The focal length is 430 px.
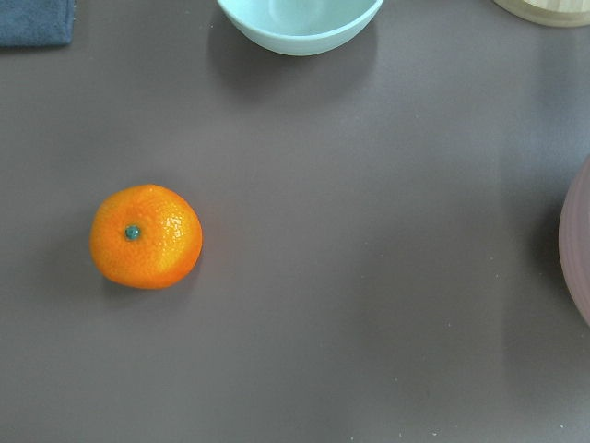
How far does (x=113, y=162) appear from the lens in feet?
1.097

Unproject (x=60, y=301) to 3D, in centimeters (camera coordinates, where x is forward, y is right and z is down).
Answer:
(31.6, -17.5, 6.0)

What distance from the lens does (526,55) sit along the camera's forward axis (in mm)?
334

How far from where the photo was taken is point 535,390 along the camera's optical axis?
0.291m

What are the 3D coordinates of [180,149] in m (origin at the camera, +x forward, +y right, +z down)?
(0.334, -0.091, -0.055)

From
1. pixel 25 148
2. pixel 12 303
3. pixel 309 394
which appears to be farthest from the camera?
pixel 25 148

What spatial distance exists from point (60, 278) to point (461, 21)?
370mm

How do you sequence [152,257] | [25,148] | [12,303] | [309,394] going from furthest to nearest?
[25,148]
[12,303]
[309,394]
[152,257]

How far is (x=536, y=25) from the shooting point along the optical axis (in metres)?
0.338

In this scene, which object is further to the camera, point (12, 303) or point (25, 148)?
point (25, 148)

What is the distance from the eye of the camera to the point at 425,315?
0.995ft

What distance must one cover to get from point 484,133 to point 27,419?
39.5 cm

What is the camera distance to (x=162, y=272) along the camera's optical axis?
27.2 cm

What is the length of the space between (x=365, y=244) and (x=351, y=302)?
0.143ft

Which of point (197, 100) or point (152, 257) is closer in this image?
point (152, 257)

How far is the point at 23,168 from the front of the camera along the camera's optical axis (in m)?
0.337

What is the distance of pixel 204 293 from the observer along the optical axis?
313 mm

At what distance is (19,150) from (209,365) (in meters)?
0.227

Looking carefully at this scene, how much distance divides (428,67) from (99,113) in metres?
0.265

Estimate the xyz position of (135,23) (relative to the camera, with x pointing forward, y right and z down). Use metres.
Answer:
(0.355, -0.134, -0.164)

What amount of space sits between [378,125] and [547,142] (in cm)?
12.7

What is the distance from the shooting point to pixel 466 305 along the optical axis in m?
0.303

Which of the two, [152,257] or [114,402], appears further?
[114,402]
